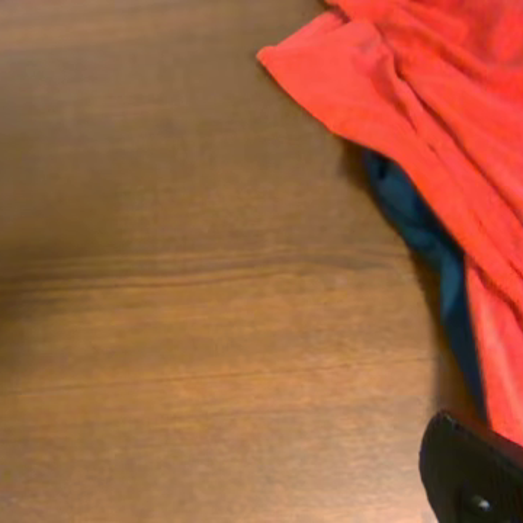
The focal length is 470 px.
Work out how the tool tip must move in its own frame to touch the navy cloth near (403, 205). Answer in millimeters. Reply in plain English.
The TCP reaches the navy cloth near (403, 205) after a tool-frame translation of 152 mm to the right, 41 mm down and 277 mm forward.
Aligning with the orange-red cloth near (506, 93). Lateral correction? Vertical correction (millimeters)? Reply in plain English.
Roughly 243 mm to the right and 37 mm up.
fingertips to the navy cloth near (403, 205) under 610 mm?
Yep.
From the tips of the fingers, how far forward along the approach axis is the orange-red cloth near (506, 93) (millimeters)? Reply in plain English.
Estimated 331 mm.
